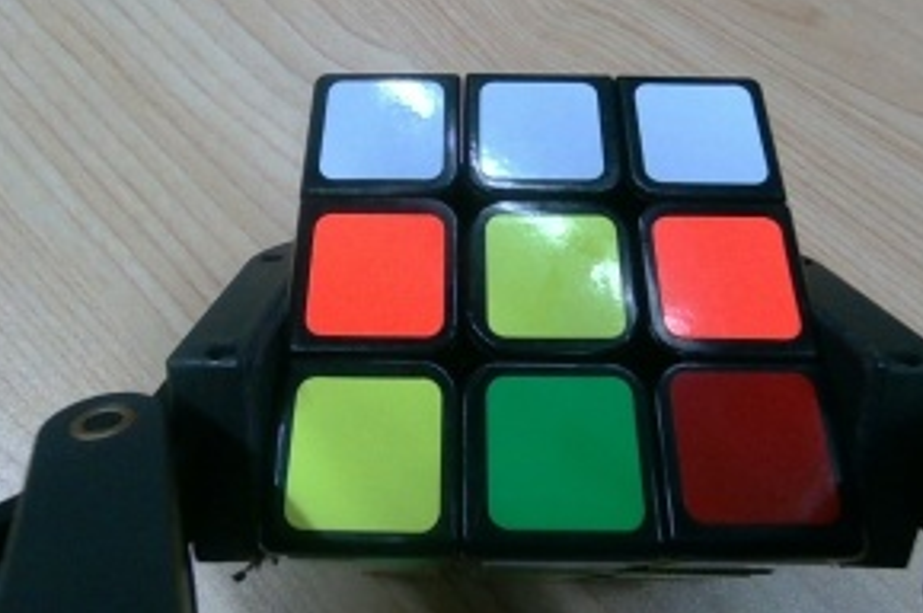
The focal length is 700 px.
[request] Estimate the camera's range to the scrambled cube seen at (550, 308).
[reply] I'd say 0.073 m.
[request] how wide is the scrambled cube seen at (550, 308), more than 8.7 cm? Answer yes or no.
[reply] No
